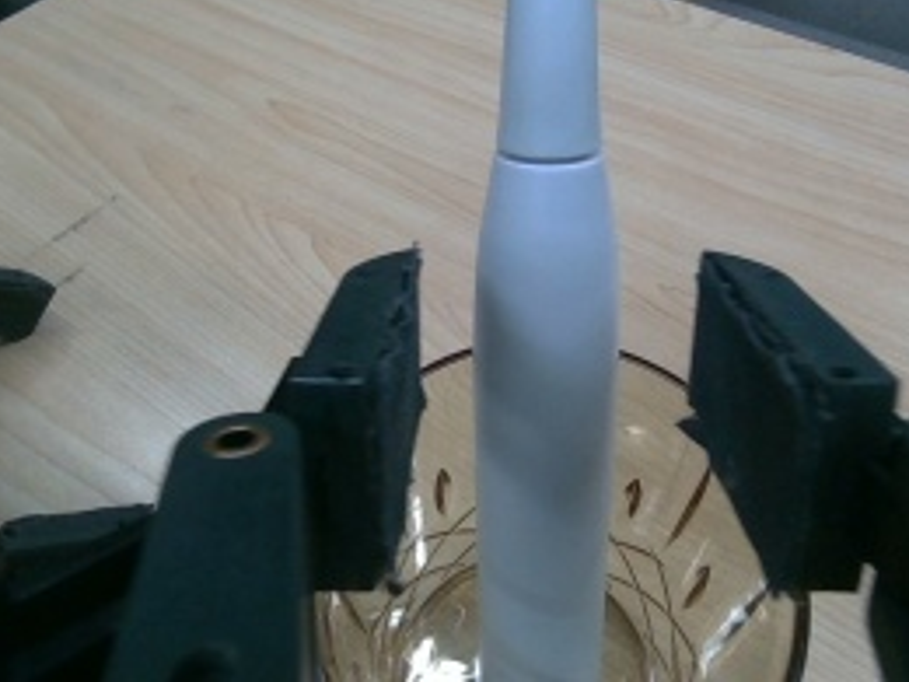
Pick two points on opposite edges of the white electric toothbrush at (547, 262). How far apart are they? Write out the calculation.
Actual size: about 1.8 cm
Endpoints: (480, 262), (617, 262)
Size in the image = 617 - 480 = 137 px
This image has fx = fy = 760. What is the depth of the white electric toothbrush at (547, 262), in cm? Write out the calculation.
Distance from the camera = focal length * actual size / size in the image = 760 * 1.8 / 137 = 10.0 cm
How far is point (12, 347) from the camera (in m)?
0.263
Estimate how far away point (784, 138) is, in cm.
33.4
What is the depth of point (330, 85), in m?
0.355
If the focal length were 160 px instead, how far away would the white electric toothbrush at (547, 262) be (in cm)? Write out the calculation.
Distance from the camera = focal length * actual size / size in the image = 160 * 1.8 / 137 = 2.1 cm
